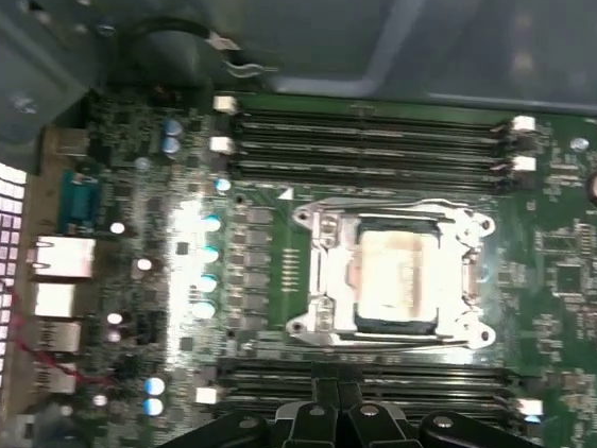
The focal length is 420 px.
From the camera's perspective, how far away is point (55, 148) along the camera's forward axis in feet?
0.630

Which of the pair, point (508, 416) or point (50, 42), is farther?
point (508, 416)

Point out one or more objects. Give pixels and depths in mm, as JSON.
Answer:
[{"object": "green circuit board", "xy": [565, 270], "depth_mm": 216}, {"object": "cpu", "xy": [395, 276], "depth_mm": 206}]

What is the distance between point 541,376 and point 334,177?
0.482 feet

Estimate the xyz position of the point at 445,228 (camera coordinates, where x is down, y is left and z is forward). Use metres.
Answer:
(0.002, -0.074, 0.211)

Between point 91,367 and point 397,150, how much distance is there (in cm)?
18.8

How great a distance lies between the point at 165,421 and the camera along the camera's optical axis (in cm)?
20.5

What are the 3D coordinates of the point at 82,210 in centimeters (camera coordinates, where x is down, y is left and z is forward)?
(-0.6, 10.5, 20.7)

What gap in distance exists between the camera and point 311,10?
158 millimetres

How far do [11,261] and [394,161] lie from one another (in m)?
0.179

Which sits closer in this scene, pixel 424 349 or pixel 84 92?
pixel 84 92

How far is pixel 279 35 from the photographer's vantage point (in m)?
0.177

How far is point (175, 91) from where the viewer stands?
0.222 metres

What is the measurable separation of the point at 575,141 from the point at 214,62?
19.4cm

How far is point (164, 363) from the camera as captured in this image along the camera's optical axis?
20.8cm

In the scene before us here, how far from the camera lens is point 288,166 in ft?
0.715

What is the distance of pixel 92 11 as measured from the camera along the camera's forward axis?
158mm

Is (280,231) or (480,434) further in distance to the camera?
(280,231)
